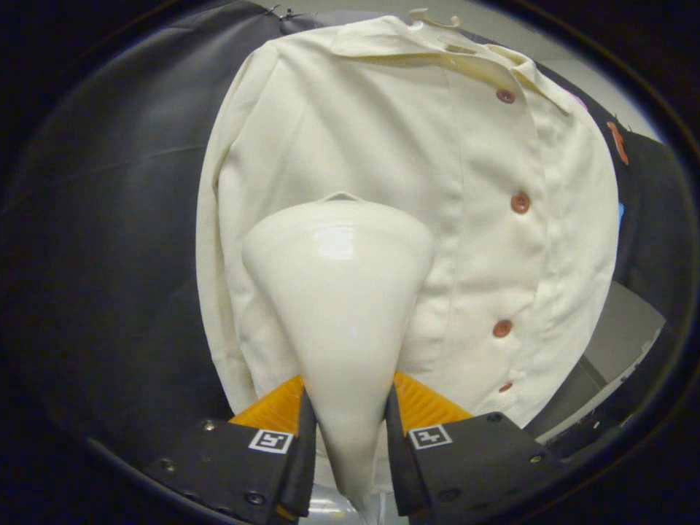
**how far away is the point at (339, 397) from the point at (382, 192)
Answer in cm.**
approximately 13.3 cm

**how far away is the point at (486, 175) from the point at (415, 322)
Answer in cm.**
approximately 12.5 cm

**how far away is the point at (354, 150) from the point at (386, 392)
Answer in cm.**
approximately 16.2 cm

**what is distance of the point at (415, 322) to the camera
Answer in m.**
approximately 0.149 m

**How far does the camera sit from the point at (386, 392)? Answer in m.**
approximately 0.098 m

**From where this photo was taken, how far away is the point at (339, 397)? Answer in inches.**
approximately 3.6 in

